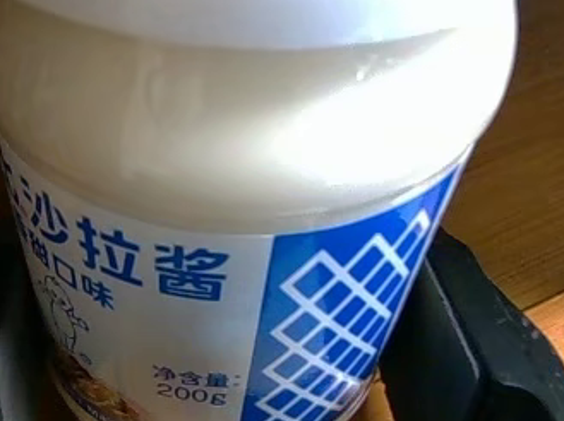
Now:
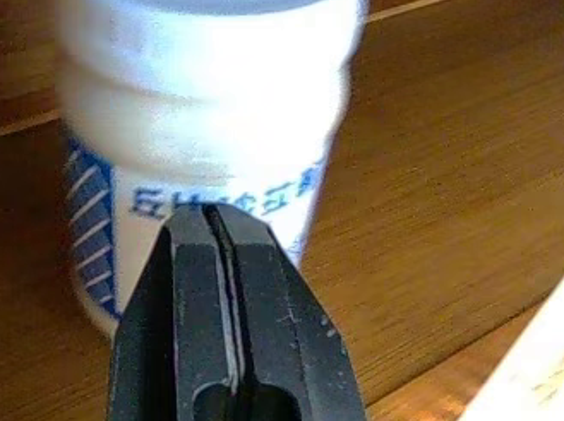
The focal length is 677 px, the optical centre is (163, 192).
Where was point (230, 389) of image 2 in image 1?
on the gripper
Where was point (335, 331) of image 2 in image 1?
on the gripper
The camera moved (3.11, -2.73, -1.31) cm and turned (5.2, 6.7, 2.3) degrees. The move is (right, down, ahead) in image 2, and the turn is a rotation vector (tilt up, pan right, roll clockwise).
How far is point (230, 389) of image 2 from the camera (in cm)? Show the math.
Match in image 1: it moves with the camera, so can't triangulate
Depth ≈ 7.3 cm
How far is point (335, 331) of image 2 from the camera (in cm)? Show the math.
Match in image 1: it moves with the camera, so can't triangulate
Depth ≈ 8.0 cm
